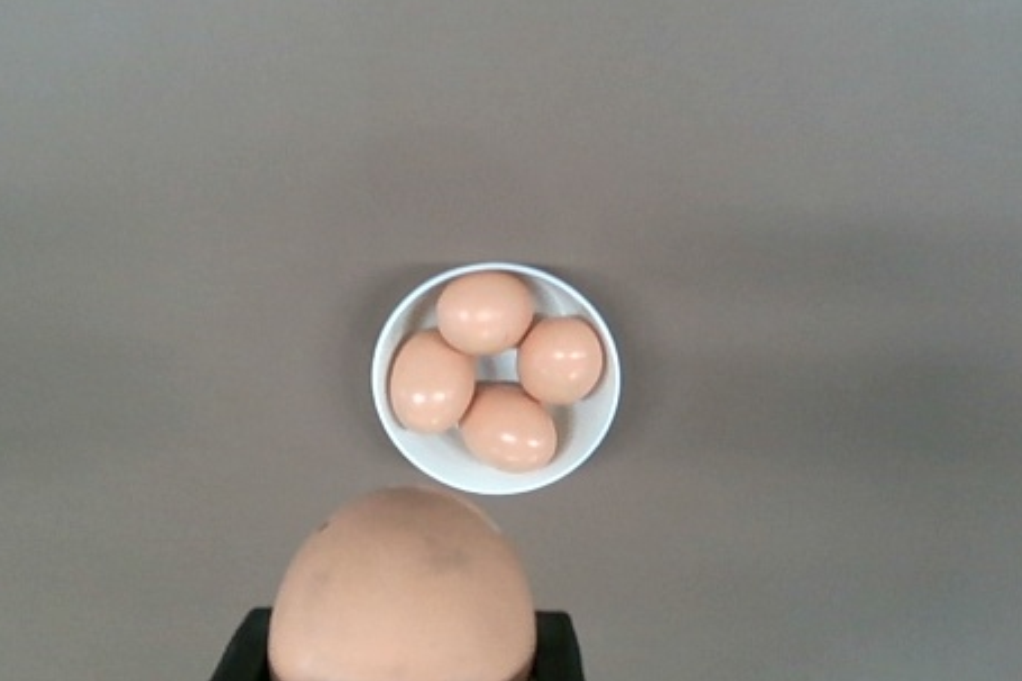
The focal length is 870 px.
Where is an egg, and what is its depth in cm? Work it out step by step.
Pixel: (405, 607)
Opposite edges: (273, 617), (531, 668)
Span in pixels = √((531 − 273)² + (668 − 617)²) = 263 px
Real span ≈ 4.3 cm
Depth = focal length × real span / span in pixels = 870 × 4.3 / 263 = 14.2 cm
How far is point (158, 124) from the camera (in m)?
0.431
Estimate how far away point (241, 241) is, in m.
0.449
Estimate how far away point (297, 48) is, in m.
0.416
